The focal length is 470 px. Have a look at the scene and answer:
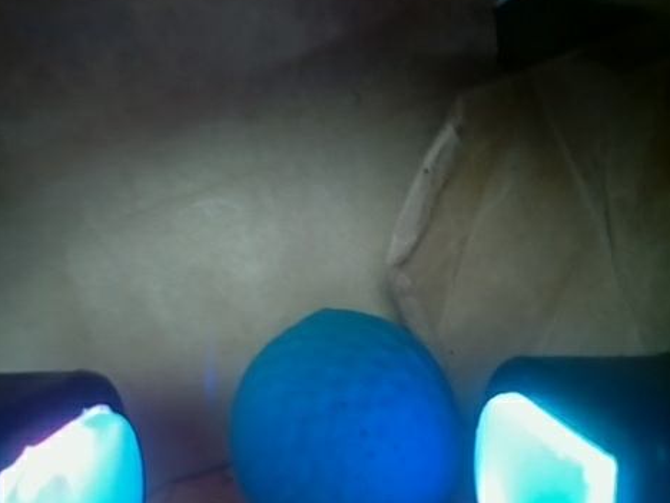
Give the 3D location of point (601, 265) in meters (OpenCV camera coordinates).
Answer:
(0.060, 0.003, 0.109)

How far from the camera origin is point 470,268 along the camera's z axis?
10.5 cm

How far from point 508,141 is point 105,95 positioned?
0.088 metres

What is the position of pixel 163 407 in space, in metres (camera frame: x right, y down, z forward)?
(-0.036, 0.033, 0.098)

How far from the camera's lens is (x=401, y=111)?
107 millimetres

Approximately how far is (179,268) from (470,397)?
0.069 metres

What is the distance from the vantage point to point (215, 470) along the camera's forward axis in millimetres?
97

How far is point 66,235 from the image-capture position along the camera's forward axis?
0.098 m

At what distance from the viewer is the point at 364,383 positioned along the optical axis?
0.237 ft

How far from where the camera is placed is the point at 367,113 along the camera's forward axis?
107mm

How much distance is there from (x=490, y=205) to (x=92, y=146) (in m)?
0.088

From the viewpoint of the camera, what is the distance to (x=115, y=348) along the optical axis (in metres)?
0.098

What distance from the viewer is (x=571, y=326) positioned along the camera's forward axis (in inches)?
4.27

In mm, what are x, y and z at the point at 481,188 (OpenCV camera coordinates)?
(32, -14, 104)

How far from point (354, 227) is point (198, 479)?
63 mm

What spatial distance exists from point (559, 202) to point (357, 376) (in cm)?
6.5

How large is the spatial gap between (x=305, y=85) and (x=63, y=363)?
81 mm

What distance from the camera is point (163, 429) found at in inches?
3.82
